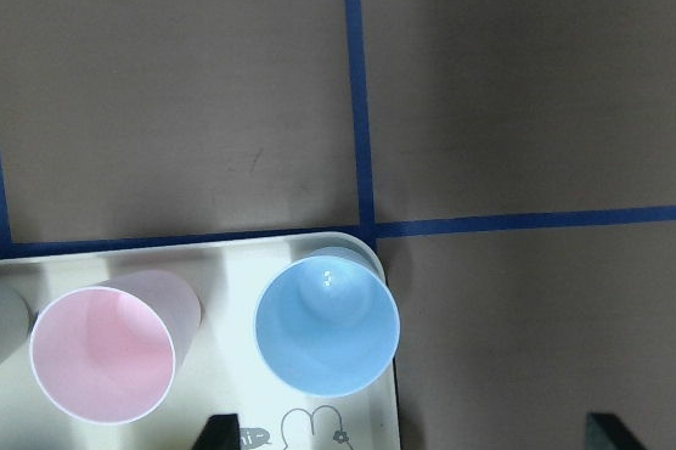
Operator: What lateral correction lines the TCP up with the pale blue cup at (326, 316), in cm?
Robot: Looks like 4.6 centimetres to the left.
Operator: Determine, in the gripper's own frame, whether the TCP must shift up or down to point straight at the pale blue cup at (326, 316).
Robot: The gripper should go down.
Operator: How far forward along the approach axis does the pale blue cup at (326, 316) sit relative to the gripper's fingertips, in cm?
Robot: About 21.8 centimetres, forward only.
